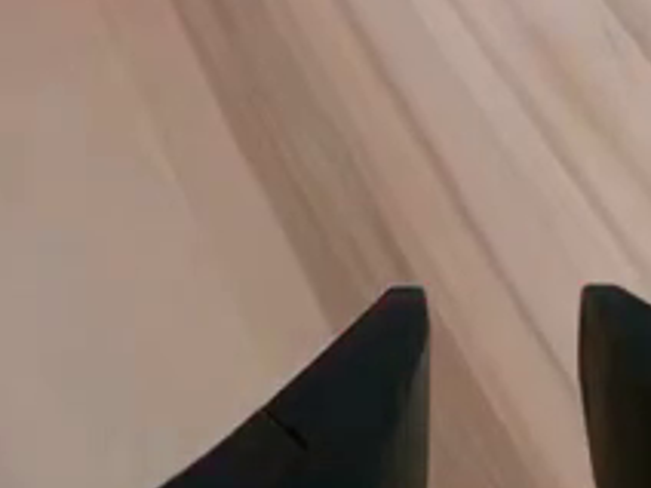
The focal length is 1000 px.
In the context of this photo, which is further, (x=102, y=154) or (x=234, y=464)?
(x=102, y=154)

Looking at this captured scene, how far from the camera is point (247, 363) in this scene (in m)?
0.235

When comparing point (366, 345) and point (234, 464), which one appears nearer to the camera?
point (234, 464)

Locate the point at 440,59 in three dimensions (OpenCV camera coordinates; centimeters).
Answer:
(3.5, -5.6, 29.4)

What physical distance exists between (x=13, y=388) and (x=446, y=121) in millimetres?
136

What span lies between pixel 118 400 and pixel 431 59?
13.6 centimetres

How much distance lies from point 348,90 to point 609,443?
19.5cm

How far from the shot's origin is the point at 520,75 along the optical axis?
11.81 inches

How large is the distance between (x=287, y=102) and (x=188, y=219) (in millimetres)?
47

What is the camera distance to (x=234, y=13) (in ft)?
0.932

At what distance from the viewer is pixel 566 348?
10.12 inches

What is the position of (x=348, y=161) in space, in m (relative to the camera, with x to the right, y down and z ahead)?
(0.007, -0.023, 0.269)

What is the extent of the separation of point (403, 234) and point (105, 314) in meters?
0.078

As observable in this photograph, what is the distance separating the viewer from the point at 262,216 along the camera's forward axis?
254 millimetres

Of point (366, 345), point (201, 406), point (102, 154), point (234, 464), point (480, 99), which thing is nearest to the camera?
point (234, 464)

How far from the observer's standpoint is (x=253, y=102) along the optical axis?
0.887 feet

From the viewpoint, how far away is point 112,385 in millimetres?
224

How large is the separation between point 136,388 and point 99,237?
3.8cm

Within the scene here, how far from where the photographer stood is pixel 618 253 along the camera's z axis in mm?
276

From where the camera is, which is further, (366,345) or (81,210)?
(81,210)

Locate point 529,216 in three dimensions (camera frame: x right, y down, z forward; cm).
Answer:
(5.7, -0.8, 27.5)

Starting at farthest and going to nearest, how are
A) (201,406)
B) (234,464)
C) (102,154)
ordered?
(102,154) → (201,406) → (234,464)

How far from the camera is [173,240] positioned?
0.802 feet
